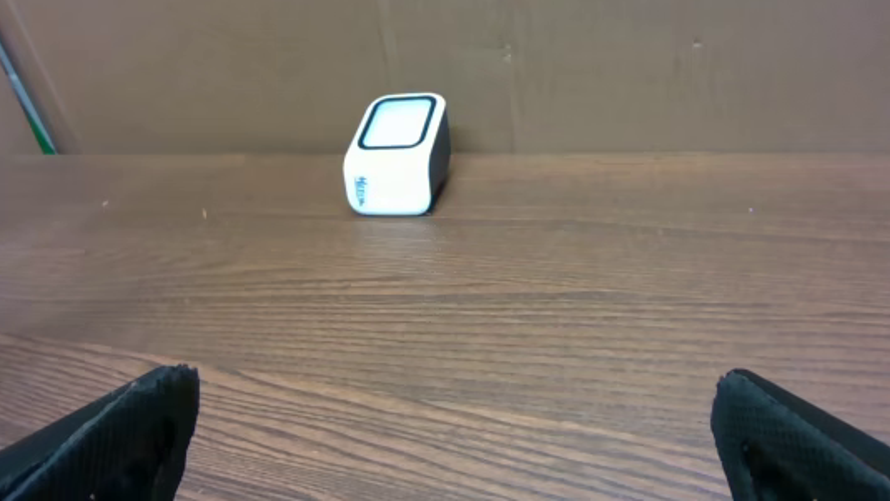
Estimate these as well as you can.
Q: Does aligning the hand with the white barcode scanner near (396, 162) involve moving right? (yes/no)
A: No.
Q: how far forward must the claw go to be level with the white barcode scanner near (396, 162)
Measure in centimetres.
A: 41.4 cm.
